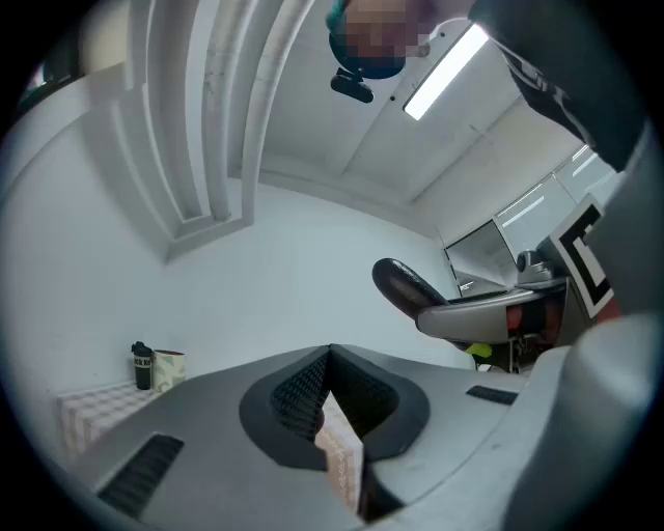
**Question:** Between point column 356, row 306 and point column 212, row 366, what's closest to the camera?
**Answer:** Looks like point column 212, row 366.

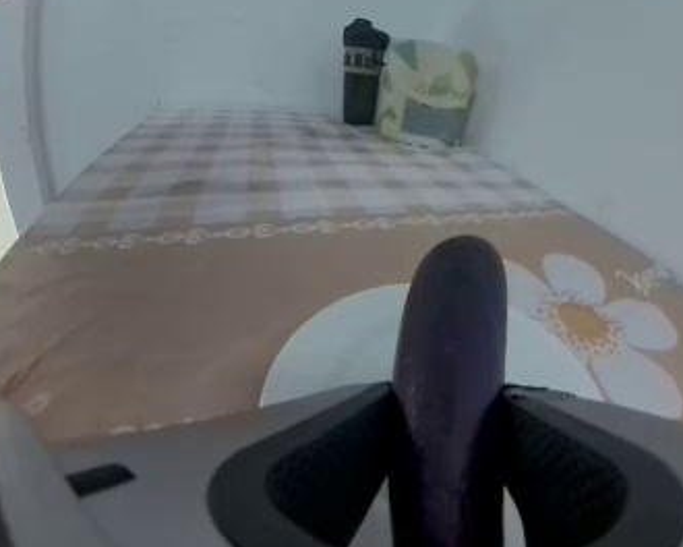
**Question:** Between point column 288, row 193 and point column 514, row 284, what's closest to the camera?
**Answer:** Looks like point column 514, row 284.

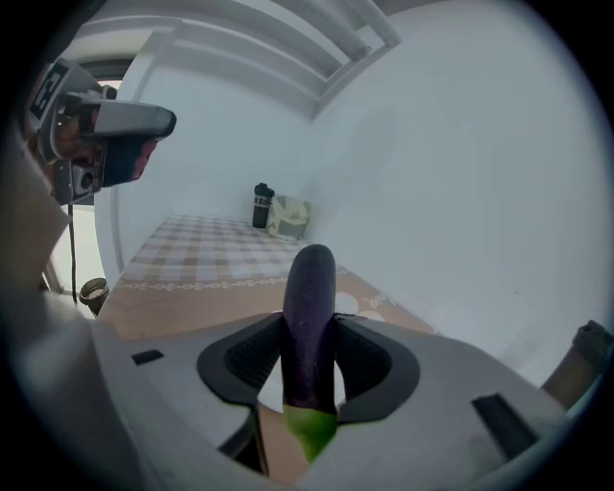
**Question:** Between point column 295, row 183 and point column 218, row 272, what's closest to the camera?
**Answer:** Looks like point column 218, row 272.

